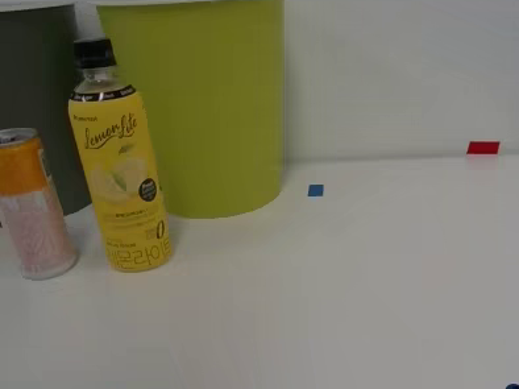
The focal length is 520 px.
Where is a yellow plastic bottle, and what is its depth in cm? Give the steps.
Pixel: (120, 161)
Endpoints: (88, 41), (145, 269)
Apparent span = √((145 - 88)² + (269 - 41)²) = 235 px
Actual span ≈ 20.4 cm
Distance from the camera = focal length × actual span / apparent span = 520 × 20.4 / 235 = 45.1 cm
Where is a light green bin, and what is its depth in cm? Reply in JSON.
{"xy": [200, 100], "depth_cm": 52.1}
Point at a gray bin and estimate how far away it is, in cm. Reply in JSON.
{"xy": [36, 96], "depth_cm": 54.3}
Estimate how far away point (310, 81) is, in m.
0.695
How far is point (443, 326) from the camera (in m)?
0.405
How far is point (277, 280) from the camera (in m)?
0.476
